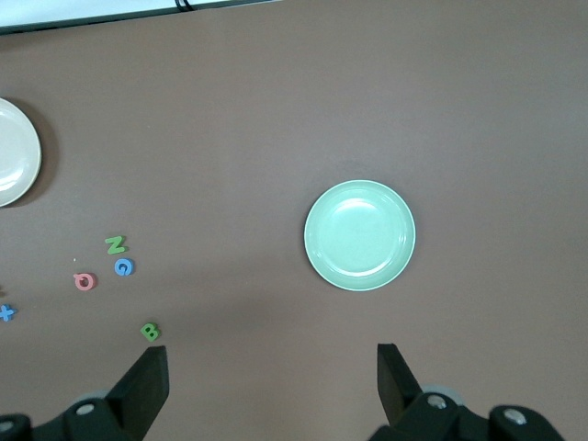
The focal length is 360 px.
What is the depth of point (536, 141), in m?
0.64
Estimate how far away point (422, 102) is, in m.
0.64
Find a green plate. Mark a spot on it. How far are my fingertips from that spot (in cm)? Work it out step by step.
Where the fingertips would meet: at (272, 351), depth ≈ 16.4 cm
Green plate: at (359, 236), depth ≈ 65.0 cm
Ahead = object depth - fingertip depth = 65.0 - 16.4 = 48.6 cm
Right of the fingertips ≈ 12.6 cm
Down from the fingertips ≈ -3.3 cm
Total distance = sqrt(ahead^2 + right^2 + down^2) = sqrt(48.6^2 + 12.6^2 + (-3.3)^2) = 50.3 cm
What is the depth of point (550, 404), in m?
0.67
